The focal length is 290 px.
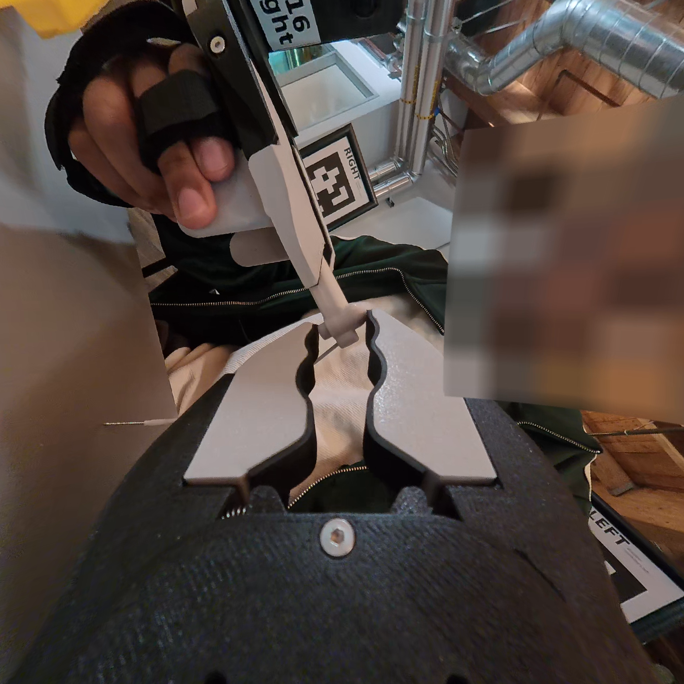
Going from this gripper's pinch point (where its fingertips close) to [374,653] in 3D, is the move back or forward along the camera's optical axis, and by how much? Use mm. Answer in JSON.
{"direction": "back", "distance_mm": 106}

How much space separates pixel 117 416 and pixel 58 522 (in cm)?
5.3

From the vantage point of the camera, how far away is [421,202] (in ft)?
10.543

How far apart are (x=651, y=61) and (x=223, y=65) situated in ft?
7.098

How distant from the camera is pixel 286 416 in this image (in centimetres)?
7.8

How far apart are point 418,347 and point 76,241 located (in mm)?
212

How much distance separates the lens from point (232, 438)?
7.2 centimetres

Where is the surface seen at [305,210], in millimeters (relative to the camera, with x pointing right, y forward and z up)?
(-16, 123, 56)

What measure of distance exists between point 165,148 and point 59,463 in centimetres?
12.8

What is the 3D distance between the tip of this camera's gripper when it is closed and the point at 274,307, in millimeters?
230

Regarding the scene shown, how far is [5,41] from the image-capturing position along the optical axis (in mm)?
203

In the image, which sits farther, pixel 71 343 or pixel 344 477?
pixel 344 477

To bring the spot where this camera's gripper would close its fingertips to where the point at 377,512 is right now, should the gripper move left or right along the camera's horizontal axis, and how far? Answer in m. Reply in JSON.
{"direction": "right", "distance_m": 0.034}

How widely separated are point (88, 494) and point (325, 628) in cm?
12.0

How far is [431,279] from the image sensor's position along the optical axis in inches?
16.14

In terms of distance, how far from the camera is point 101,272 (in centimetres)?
18.5

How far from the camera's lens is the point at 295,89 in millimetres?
3193

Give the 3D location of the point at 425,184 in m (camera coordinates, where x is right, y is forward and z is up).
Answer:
(0.955, 3.268, 1.795)

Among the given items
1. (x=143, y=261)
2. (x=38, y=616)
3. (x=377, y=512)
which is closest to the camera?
(x=38, y=616)

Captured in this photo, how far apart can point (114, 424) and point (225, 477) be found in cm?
11.2

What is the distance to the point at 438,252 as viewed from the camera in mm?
441

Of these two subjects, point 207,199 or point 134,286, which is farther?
point 134,286

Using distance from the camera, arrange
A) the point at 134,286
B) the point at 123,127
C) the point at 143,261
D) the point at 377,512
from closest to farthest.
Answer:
the point at 123,127, the point at 134,286, the point at 377,512, the point at 143,261

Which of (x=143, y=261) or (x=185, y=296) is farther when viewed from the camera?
(x=185, y=296)

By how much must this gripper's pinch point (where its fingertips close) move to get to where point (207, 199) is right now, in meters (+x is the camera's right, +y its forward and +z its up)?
(-0.055, -0.024, 0.051)

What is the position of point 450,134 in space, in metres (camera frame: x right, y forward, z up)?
(1.127, 2.992, 2.164)

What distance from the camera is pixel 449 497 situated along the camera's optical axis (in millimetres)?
60
